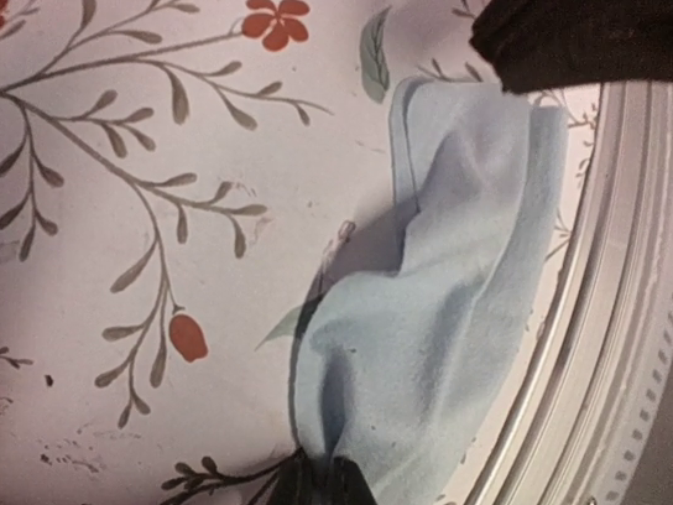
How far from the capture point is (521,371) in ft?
0.413

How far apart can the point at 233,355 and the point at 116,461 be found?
0.036m

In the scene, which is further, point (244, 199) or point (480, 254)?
point (480, 254)

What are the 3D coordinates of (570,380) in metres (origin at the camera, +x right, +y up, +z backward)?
(0.089, -0.048, -0.138)

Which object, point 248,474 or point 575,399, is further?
point 575,399

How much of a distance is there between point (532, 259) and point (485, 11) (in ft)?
0.270

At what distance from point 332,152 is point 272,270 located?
3.1 cm

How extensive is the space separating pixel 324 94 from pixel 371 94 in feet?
0.044

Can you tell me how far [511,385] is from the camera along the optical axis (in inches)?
4.87

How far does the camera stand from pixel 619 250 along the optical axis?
15.3cm

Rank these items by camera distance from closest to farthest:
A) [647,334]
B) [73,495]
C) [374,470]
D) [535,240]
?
[73,495] < [374,470] < [535,240] < [647,334]

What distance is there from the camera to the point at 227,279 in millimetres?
88

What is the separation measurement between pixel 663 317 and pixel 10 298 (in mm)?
261

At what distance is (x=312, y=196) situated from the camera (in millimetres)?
96

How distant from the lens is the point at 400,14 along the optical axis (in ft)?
0.357

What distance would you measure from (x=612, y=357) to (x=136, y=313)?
0.585ft

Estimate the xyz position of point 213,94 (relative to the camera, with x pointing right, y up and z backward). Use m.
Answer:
(-0.027, 0.035, -0.087)

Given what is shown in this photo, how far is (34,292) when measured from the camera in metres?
0.070

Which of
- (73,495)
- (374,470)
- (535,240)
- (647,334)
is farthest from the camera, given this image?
(647,334)

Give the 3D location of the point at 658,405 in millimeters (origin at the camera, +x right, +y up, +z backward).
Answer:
(180, -83, -176)

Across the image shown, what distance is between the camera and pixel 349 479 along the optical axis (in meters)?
0.079

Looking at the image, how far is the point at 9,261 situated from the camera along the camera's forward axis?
6.8 centimetres
